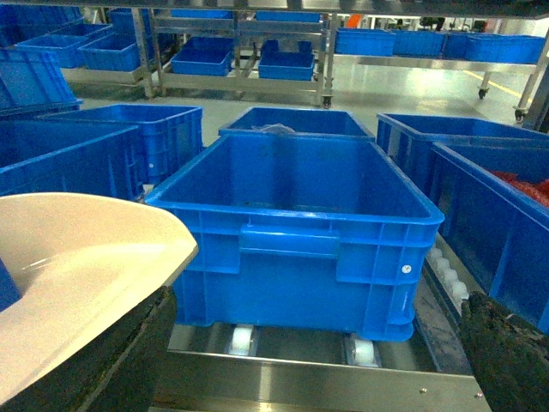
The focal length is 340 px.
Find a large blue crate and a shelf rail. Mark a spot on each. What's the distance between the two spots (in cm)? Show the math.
Large blue crate: at (300, 232), depth ≈ 35.1 cm
Shelf rail: at (325, 377), depth ≈ 35.6 cm
Difference across the image ≈ 15.4 cm
Depth difference = 35.6 - 35.1 = 0.5 cm
Straight-line distance = sqrt(difference across the image^2 + depth difference^2) = sqrt(15.4^2 + 0.5^2) = 15.4 cm
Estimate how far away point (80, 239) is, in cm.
29.4
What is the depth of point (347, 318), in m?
0.406
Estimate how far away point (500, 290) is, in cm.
48.8
